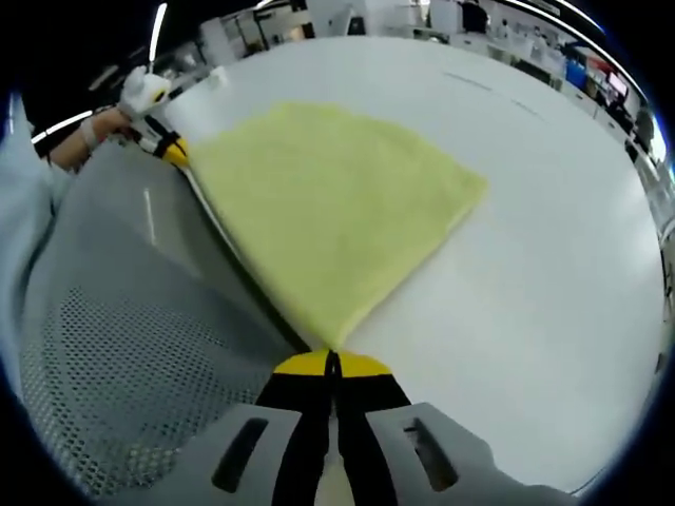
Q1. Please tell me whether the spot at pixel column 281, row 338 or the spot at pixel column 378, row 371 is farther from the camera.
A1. spot at pixel column 281, row 338

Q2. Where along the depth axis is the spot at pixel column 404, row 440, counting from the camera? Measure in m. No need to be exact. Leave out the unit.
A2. 0.04

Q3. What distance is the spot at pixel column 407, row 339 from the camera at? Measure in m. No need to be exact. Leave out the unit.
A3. 0.13

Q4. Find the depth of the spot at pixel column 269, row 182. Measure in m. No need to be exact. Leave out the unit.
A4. 0.22

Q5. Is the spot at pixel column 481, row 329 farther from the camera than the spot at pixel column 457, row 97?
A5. nope

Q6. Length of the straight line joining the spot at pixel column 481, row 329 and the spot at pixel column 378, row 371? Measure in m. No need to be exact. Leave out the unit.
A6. 0.09

